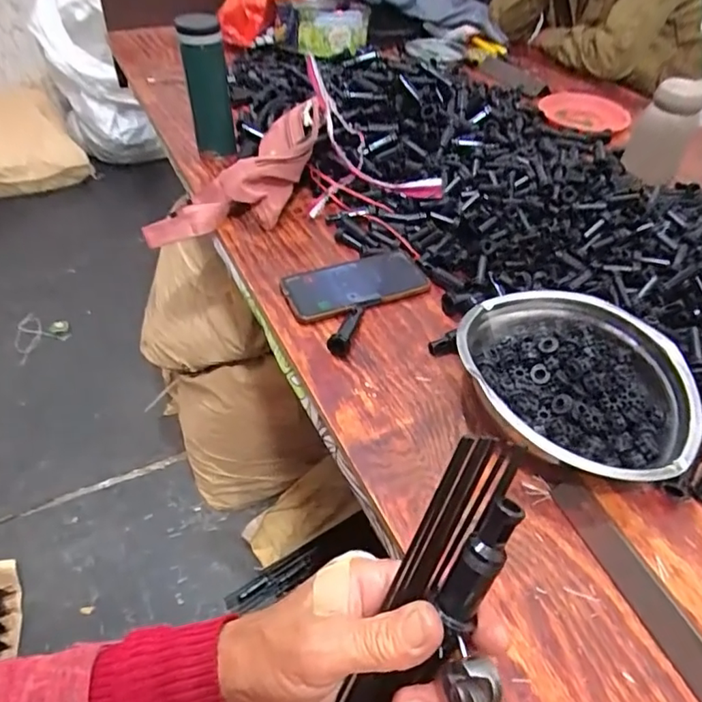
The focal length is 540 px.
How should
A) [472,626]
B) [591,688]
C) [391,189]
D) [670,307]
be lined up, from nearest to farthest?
1. [472,626]
2. [591,688]
3. [670,307]
4. [391,189]

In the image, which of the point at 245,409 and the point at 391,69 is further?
the point at 245,409

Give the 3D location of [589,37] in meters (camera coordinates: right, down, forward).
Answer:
(0.554, -0.728, 1.264)

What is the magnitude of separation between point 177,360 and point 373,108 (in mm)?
611

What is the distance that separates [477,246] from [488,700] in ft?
1.727

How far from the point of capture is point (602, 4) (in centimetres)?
131.2

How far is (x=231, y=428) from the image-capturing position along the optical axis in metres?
1.142

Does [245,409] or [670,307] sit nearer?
[670,307]

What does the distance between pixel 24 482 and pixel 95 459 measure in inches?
6.78

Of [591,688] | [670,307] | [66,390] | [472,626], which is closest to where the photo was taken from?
[472,626]

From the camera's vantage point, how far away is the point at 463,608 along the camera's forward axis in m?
0.239

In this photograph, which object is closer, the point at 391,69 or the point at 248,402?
the point at 391,69

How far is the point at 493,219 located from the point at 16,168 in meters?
2.417

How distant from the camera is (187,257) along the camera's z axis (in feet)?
3.531

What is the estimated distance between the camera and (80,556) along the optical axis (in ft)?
3.905

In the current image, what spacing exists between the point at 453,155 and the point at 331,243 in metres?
0.251

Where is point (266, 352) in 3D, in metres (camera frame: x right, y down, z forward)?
(-0.155, 0.003, 1.003)

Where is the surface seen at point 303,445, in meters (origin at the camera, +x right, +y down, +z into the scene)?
(-0.100, 0.199, 1.146)

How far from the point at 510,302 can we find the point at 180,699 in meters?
0.446

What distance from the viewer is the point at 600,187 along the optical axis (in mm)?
721

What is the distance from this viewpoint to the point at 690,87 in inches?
31.79

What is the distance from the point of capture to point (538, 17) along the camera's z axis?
56.71 inches

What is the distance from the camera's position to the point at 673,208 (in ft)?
2.313
